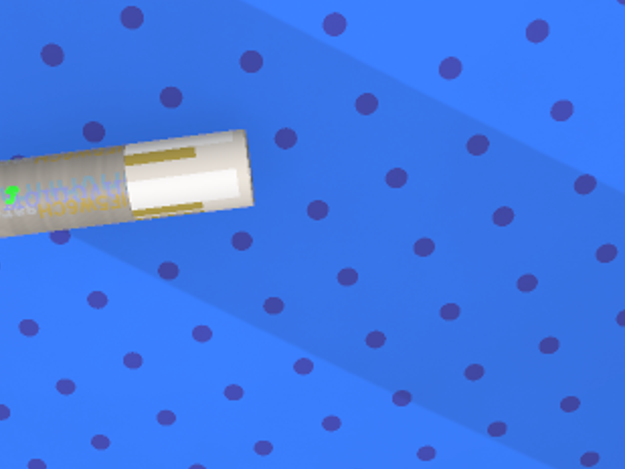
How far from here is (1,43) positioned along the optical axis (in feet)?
0.844

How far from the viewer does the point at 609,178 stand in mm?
284

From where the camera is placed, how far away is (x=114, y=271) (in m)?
0.285

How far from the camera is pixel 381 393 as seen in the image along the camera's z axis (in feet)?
1.008

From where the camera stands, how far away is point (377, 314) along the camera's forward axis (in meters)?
0.296

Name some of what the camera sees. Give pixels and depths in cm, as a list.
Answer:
- battery [114,184]: 25.6 cm

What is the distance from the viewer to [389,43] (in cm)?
26.5
